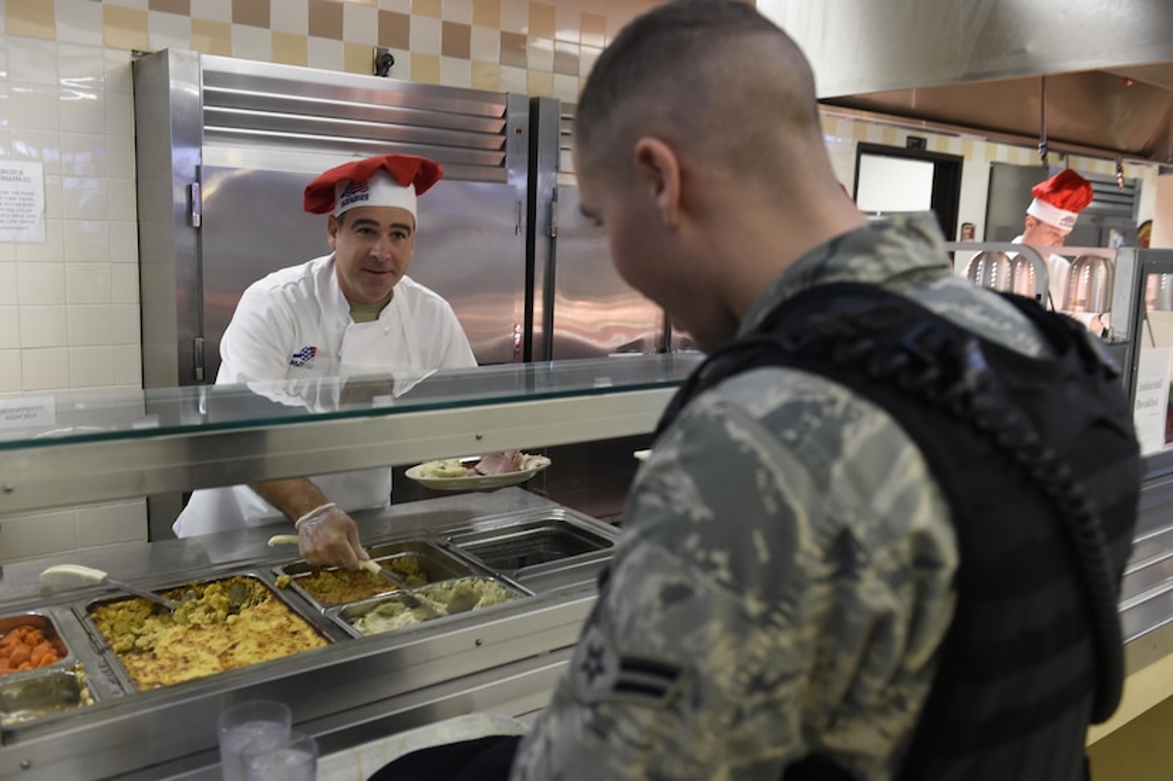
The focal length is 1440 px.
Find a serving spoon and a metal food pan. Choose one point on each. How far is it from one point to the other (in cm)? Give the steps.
Serving spoon: pixel (361, 565), depth ≈ 249.9 cm
Metal food pan: pixel (205, 612), depth ≈ 234.0 cm
Offset in the image plane ≈ 23.6 cm
Depth offset = 249.9 - 234.0 = 15.9 cm
Total distance = sqrt(offset in the image plane^2 + depth offset^2) = sqrt(23.6^2 + 15.9^2) = 28.5 cm
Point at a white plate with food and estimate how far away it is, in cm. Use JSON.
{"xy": [478, 471], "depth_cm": 289.0}
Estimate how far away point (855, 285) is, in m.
1.524
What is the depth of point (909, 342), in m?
1.471
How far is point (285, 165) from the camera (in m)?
3.761
